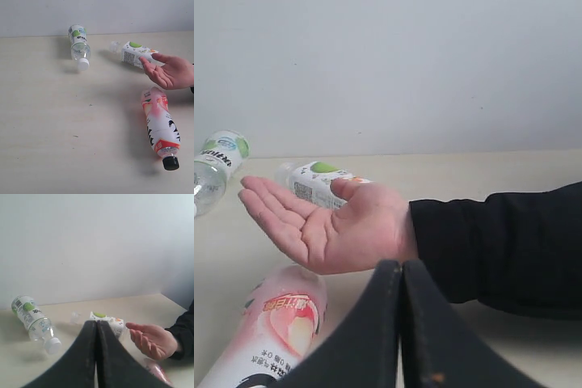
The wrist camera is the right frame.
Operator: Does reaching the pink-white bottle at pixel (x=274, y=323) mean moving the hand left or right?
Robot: Left
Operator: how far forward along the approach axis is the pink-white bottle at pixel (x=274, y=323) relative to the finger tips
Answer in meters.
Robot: 0.144 m
